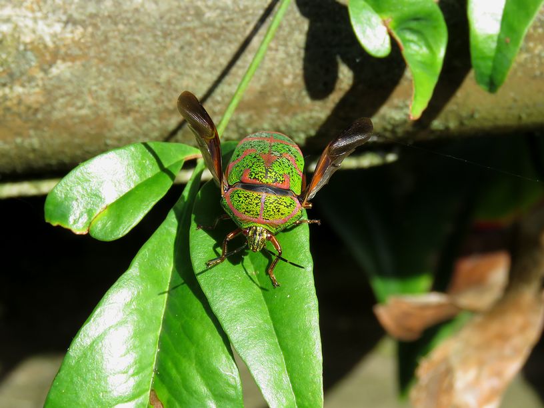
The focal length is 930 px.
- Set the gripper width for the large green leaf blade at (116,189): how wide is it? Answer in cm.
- 1.0 centimeters.
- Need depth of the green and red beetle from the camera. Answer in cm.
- 13.2 centimeters.
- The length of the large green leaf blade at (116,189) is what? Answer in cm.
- 2.2 centimeters.
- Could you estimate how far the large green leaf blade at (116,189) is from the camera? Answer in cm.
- 12.4 centimeters.
